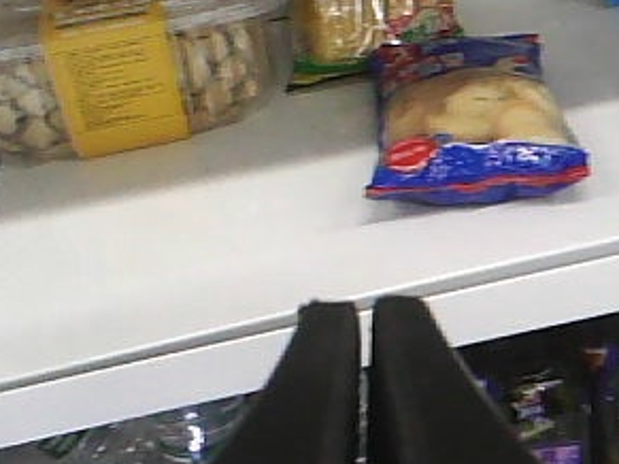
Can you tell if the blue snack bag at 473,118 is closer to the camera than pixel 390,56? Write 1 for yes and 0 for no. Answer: 1
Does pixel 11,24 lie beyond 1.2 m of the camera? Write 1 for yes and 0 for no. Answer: 0
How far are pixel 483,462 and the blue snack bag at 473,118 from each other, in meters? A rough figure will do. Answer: 0.50
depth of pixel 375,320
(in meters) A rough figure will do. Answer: 0.11
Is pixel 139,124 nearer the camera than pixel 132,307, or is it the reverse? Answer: pixel 132,307
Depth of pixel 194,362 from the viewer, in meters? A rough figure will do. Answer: 0.50
